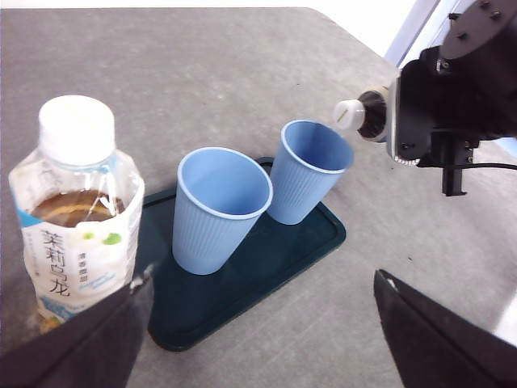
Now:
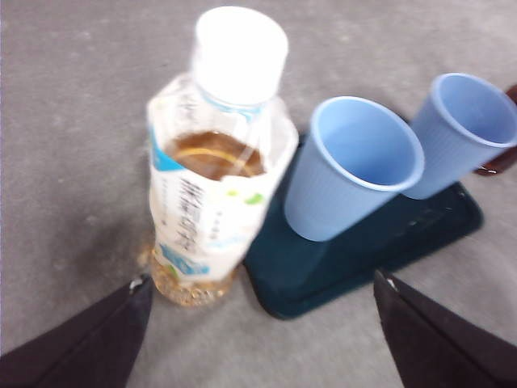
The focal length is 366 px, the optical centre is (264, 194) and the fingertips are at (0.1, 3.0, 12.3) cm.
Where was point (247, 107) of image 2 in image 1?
[92, 166]
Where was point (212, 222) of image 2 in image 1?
[77, 265]
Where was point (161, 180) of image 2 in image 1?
[27, 235]
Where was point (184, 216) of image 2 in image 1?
[52, 263]
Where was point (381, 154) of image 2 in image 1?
[245, 191]
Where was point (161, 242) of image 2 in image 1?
[40, 294]
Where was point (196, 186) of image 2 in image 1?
[55, 234]
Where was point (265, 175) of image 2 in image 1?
[117, 217]
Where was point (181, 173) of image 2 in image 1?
[41, 226]
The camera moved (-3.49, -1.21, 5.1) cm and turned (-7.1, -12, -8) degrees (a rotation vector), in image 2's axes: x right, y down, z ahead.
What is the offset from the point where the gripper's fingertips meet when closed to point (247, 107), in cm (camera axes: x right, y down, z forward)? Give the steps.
Same point in image 1: (92, 166)
Lens distortion: small
Without the rotation = (92, 166) rotated by (7.1, 12, 8) degrees = (184, 106)
Disparity in x = 184 - 247 = -63 px
Pixels from centre = 184 - 264 = -80 px
Depth = (focal length * move right - pixels from centre * move ahead) / disparity = (366 * (-3.49) - (-80) * 5.1) / (-63) = (-1277.34 - (-408)) / (-63) = -869.34 / (-63) = 13.8 cm
Right of the camera = (x - centre x) * depth / focal length = (247 - 264) * 13.8 / 366 = -0.6 cm
Down from the camera = (y - centre y) * depth / focal length = (107 - 194) * 13.8 / 366 = -3.3 cm
Offset = (right, down, depth) - fingertips = (-0.6, -3.3, 13.8) - (0.1, 3.0, 12.3) = (-0.7, -6.3, 1.5) cm
If I closed now, would that point be between the fingertips? no
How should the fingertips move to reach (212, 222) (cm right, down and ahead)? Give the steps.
Same point in image 1: (77, 265)
Lens distortion: small
Without the rotation = (77, 265) rotated by (7.1, 12, 8) degrees = (163, 196)
Disparity in x = 163 - 212 = -49 px
Pixels from centre = 163 - 264 = -101 px
Depth = (focal length * move right - pixels from centre * move ahead) / disparity = (366 * (-3.49) - (-101) * 5.1) / (-49) = (-1277.34 - (-515.1)) / (-49) = -762.24 / (-49) = 15.6 cm
Right of the camera = (x - centre x) * depth / focal length = (212 - 264) * 15.6 / 366 = -2.2 cm
Down from the camera = (y - centre y) * depth / focal length = (222 - 194) * 15.6 / 366 = 1.2 cm
Offset = (right, down, depth) - fingertips = (-2.2, 1.2, 15.6) - (0.1, 3.0, 12.3) = (-2.3, -1.8, 3.3) cm
If I closed now, would that point be between the fingertips? no
